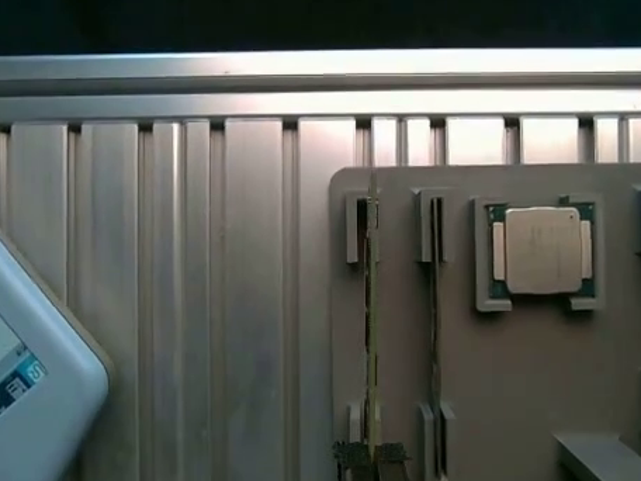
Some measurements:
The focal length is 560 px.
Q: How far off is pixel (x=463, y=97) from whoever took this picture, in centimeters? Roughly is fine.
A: 30 centimeters
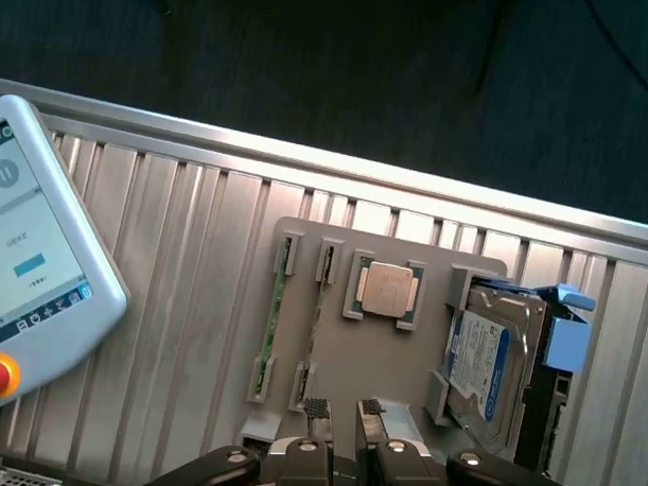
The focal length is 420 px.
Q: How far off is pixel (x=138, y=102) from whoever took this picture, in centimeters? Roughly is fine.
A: 126 centimeters
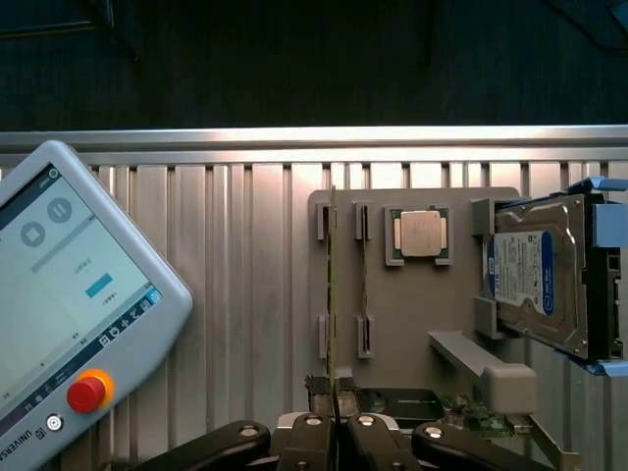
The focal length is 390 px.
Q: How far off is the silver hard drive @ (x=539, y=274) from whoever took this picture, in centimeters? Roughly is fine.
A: 27 centimeters
